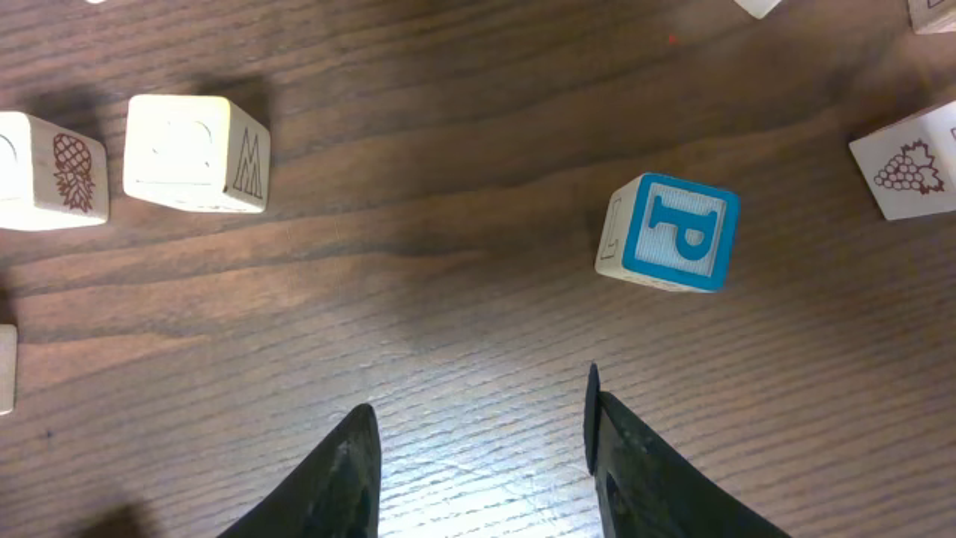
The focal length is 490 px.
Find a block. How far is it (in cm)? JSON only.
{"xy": [672, 215], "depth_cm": 13.8}
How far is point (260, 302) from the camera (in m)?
0.167
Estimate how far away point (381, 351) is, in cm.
16.6
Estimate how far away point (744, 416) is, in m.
0.165
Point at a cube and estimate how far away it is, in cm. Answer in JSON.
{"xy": [54, 186], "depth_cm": 14.7}
